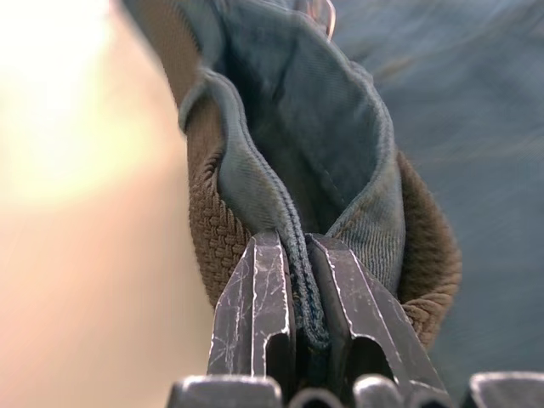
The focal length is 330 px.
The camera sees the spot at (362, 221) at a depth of 4.1 in.
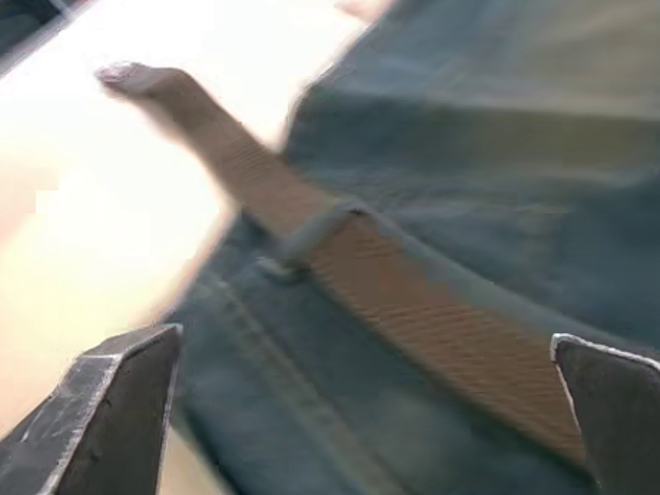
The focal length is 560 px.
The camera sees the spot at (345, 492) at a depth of 6.3 in.
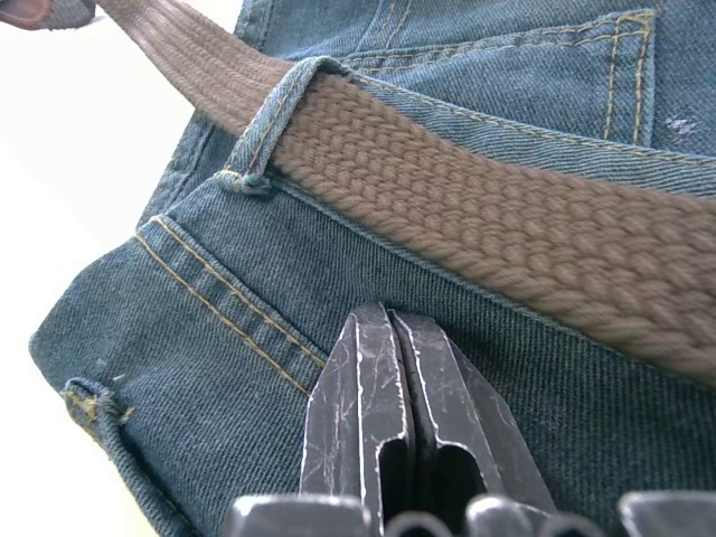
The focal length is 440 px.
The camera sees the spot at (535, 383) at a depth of 3.2 in.
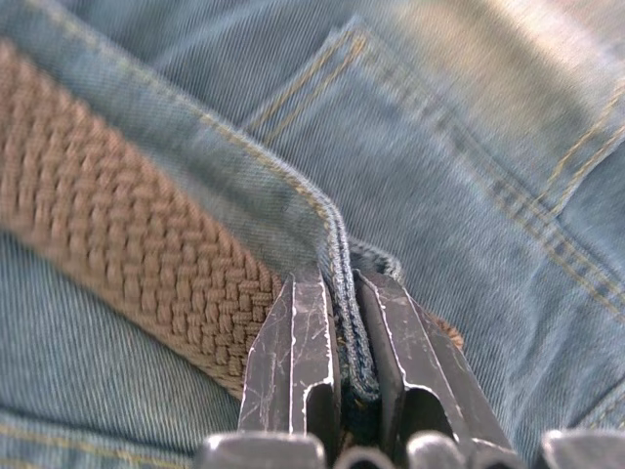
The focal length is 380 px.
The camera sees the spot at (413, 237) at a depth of 4.6 in.
